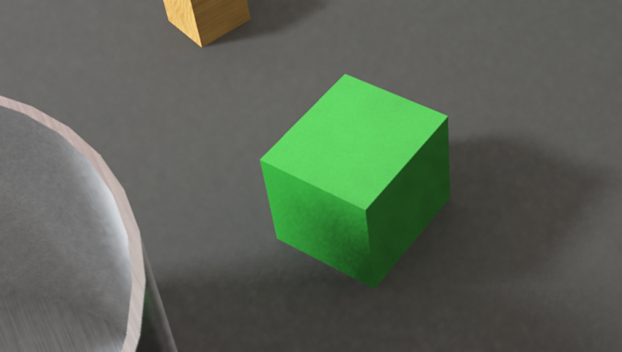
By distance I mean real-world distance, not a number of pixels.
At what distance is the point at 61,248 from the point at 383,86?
0.147 metres

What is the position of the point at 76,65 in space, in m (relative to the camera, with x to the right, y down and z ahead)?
(-0.097, -0.046, 0.446)

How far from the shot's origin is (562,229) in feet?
1.177

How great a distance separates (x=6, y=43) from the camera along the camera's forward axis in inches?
18.16

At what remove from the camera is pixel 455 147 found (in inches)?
15.34

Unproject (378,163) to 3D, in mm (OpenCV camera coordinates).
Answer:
(21, -4, 334)

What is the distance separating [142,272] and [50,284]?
117mm

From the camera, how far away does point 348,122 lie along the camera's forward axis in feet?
1.142

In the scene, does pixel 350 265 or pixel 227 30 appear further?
pixel 227 30

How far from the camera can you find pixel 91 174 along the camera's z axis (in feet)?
0.904

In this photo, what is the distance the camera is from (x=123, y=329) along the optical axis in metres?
0.344

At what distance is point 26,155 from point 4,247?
0.054m

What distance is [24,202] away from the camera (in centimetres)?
32.0

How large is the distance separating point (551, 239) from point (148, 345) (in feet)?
0.543

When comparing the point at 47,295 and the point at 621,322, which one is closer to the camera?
the point at 621,322

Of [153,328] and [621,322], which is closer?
[153,328]

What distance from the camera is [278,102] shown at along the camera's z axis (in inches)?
16.41

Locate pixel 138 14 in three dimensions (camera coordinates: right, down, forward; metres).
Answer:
(-0.075, -0.070, 0.465)

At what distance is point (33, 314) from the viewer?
355mm

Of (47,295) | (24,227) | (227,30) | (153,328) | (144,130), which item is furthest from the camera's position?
(227,30)

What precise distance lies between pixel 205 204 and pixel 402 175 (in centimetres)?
8.4

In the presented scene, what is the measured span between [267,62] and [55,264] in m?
0.135

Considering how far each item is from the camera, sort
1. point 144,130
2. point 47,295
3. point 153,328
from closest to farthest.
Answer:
point 153,328
point 47,295
point 144,130
